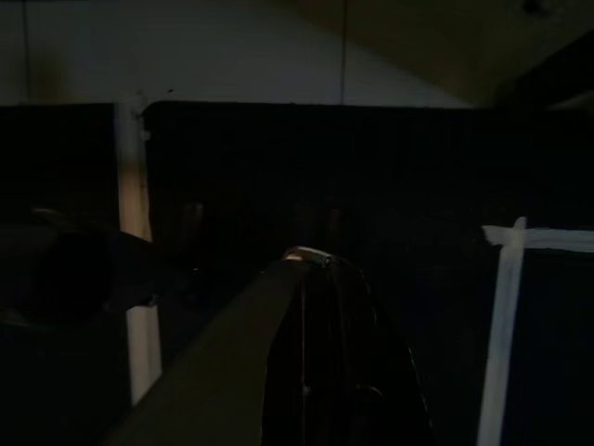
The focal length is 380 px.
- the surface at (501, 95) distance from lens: 58.7 centimeters
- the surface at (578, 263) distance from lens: 59.6 centimeters
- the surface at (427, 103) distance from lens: 61.0 centimeters
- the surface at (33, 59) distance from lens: 68.6 centimeters
